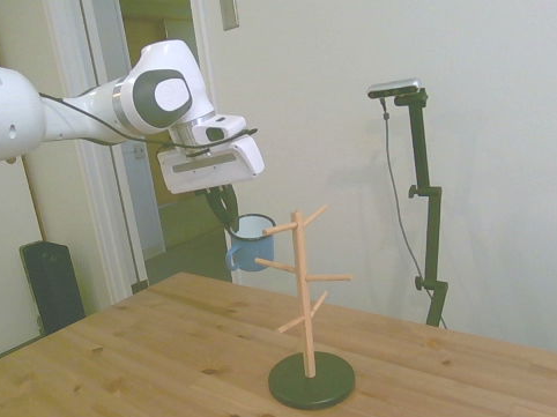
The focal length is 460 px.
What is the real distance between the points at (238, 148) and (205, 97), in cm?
10.6
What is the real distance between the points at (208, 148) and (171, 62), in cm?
15.1
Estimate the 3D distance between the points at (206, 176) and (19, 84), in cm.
35.9
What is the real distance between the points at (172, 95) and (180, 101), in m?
0.02
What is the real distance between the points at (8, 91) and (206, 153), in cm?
34.3
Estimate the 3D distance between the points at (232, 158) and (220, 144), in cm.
3.2
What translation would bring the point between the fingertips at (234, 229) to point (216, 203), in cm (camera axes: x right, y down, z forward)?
-3.1, -4.7, -2.4
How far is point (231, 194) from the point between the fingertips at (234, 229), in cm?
7.0
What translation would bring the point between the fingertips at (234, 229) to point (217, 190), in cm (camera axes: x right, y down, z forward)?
-2.8, -7.1, -4.0
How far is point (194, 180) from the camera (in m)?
0.83
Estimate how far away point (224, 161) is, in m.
0.78
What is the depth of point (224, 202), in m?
0.83
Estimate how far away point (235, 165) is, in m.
0.77
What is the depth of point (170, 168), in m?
0.84
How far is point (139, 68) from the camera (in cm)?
68.1
